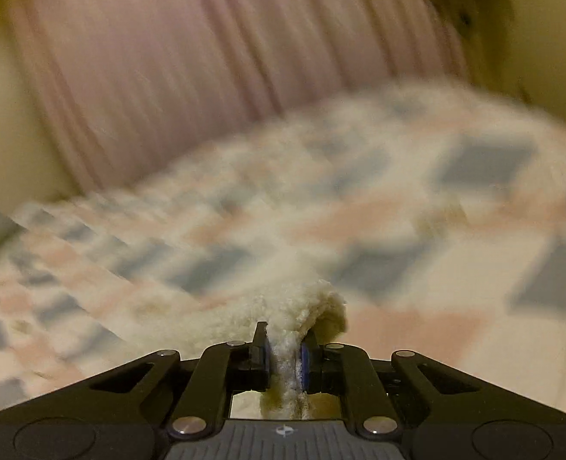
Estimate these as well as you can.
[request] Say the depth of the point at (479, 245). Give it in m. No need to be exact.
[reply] Approximately 0.21 m.
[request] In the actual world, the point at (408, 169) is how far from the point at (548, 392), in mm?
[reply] Approximately 255 mm.
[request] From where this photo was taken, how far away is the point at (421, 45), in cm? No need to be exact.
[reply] Approximately 51 cm.
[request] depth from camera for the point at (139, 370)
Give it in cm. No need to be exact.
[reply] Approximately 8 cm.
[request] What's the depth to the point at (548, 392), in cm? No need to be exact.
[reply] Approximately 11 cm.
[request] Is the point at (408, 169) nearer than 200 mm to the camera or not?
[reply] No.
